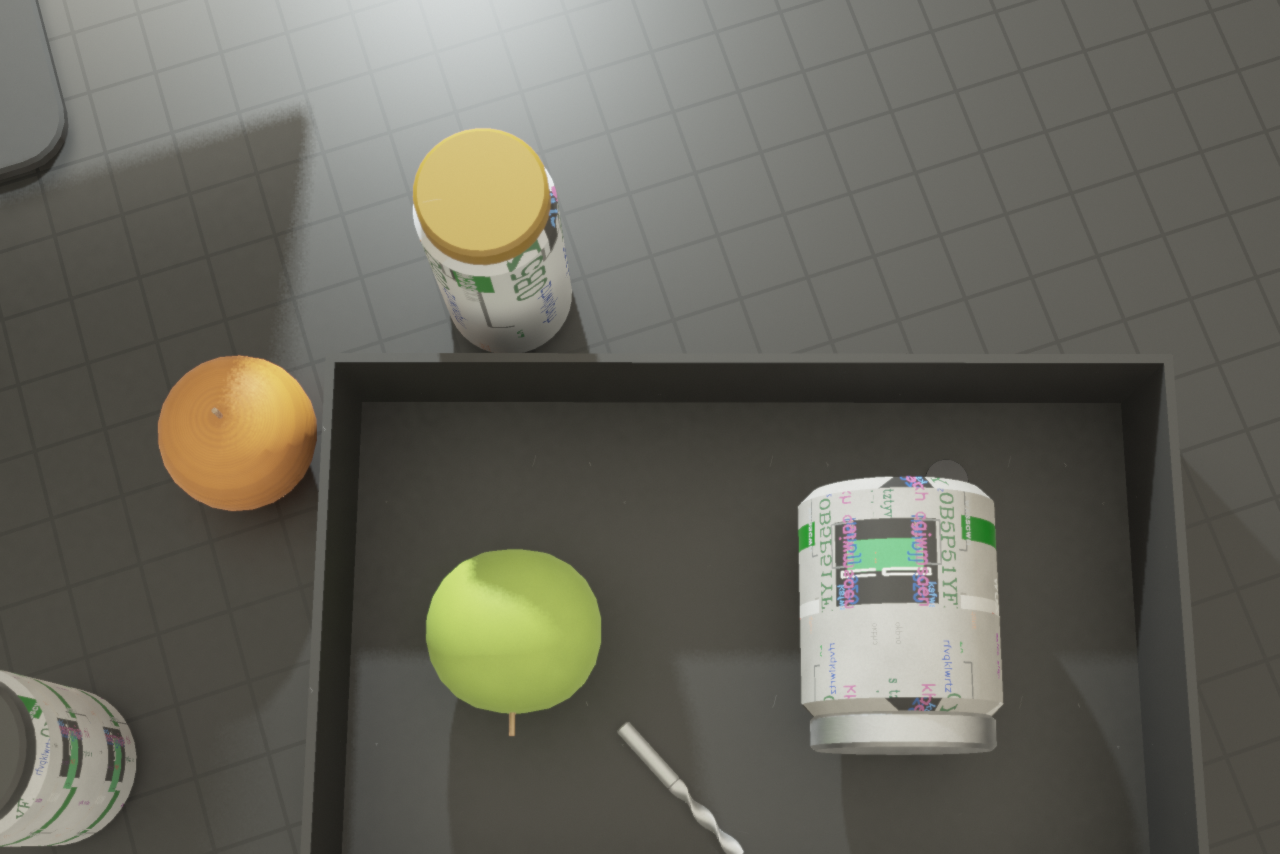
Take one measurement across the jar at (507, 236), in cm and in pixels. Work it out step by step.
Physical size ~ 5.9 cm
Opposite edges: (429, 263), (560, 219)
Size in pixels = sqrt((560 - 429)**2 + (263 - 219)**2) = 138 px
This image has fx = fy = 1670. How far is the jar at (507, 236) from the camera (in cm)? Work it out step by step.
Distance from the camera = focal length * physical size / size in pixels = 1670 * 5.9 / 138 = 71.4 cm
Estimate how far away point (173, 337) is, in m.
0.834
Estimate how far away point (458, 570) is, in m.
0.743
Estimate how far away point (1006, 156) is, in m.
0.852
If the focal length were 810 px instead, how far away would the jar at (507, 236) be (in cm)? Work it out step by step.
Distance from the camera = focal length * physical size / size in pixels = 810 * 5.9 / 138 = 34.6 cm
